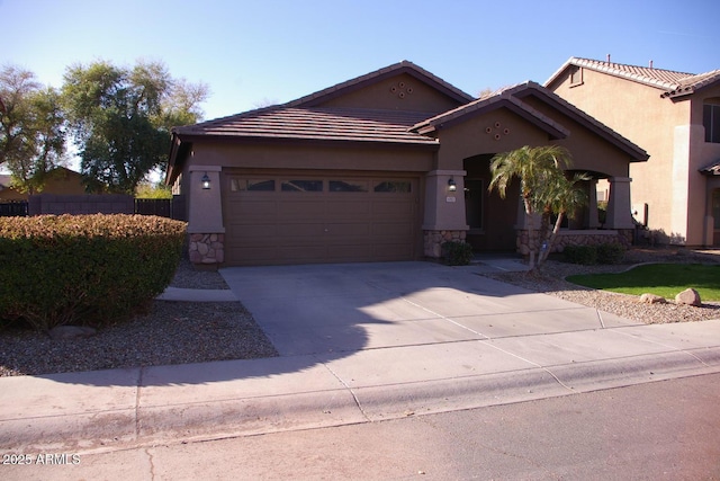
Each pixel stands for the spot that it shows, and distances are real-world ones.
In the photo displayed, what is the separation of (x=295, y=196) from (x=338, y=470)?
11.0 metres

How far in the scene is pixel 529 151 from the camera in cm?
1281

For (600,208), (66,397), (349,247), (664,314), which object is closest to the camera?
(66,397)

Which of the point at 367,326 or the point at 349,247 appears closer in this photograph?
the point at 367,326

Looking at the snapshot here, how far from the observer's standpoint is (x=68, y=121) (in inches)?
1369

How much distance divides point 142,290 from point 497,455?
5.21 m

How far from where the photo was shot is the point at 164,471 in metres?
4.40

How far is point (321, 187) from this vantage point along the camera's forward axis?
15.3 meters

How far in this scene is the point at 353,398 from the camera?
591cm

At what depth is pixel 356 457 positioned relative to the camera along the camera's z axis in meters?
4.72

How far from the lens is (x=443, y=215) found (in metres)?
15.5

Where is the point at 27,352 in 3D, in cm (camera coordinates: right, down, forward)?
(-386, 129, 680)

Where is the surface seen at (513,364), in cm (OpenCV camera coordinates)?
(187, 150, 713)

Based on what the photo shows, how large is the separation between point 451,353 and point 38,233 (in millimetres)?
5258

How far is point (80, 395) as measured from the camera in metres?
5.66

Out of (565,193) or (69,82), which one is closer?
(565,193)

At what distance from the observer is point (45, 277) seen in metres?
6.95

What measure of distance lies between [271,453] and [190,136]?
410 inches

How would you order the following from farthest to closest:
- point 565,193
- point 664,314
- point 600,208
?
point 600,208 > point 565,193 > point 664,314

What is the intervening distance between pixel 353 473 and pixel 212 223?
34.2ft

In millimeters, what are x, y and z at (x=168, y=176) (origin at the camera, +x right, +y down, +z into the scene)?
(-8153, -2726, 24922)

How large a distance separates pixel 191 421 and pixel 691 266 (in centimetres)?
1545

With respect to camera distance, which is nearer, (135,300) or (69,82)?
(135,300)
